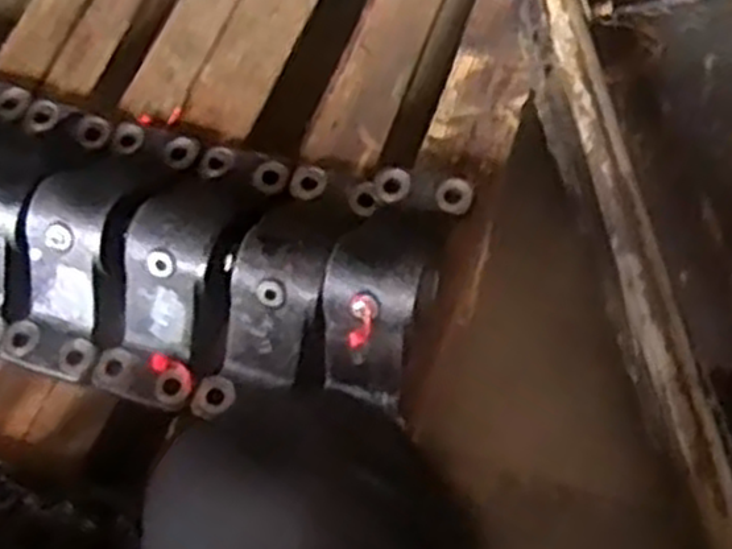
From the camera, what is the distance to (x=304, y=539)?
363mm

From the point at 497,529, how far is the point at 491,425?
0.09 m

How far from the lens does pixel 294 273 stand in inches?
27.86

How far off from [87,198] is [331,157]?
212 mm

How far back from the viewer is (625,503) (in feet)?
2.67

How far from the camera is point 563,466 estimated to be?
2.744ft

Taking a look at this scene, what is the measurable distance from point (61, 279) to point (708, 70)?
0.54 m

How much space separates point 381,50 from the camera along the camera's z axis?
89.0cm

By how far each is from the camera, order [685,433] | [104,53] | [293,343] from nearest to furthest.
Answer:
[685,433]
[293,343]
[104,53]

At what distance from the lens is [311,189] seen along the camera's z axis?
812 mm

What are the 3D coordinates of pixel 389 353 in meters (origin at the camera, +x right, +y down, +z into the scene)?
(0.017, 0.055, 0.696)

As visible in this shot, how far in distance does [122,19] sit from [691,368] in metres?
0.63

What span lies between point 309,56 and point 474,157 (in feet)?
0.61

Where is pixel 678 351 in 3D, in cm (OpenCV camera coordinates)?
(19.4, 4.7, 61.1)

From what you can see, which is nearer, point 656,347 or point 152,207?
point 656,347

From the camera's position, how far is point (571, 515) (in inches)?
32.35

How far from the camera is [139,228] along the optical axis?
733 mm

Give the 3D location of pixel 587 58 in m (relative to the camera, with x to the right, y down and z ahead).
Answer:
(0.160, -0.156, 0.703)

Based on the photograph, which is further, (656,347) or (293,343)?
(293,343)

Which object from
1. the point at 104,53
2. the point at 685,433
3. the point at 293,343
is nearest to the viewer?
the point at 685,433

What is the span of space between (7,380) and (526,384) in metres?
0.43

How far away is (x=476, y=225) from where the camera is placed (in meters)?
0.80
